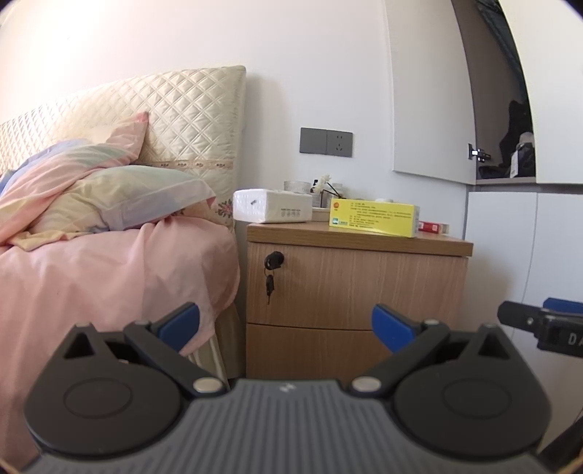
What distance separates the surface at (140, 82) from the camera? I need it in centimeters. 67.7 cm
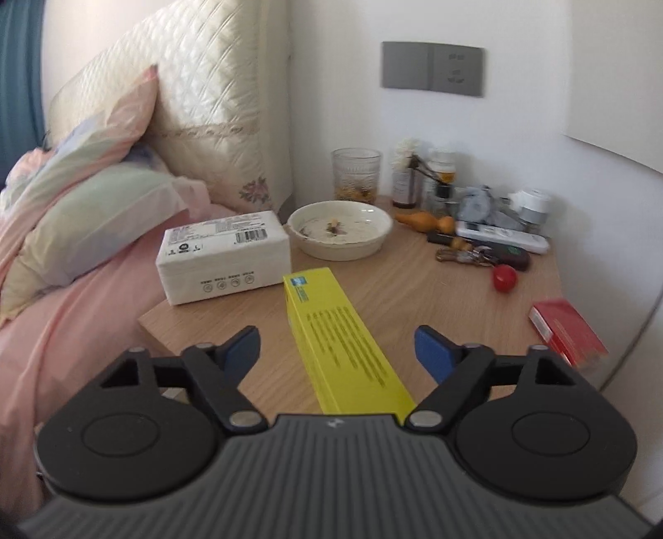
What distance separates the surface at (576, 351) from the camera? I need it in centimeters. 19.6 cm
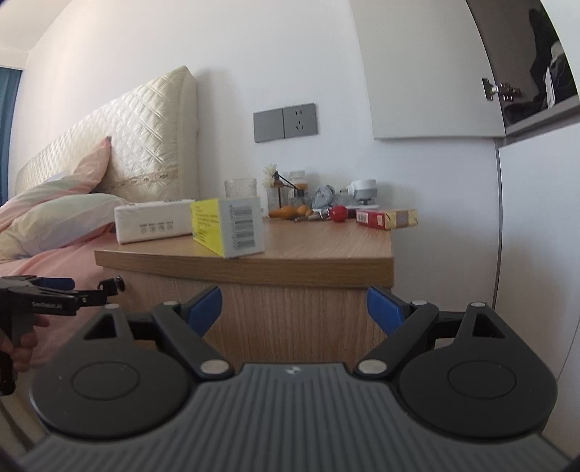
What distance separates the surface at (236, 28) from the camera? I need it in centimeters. 67.0 cm
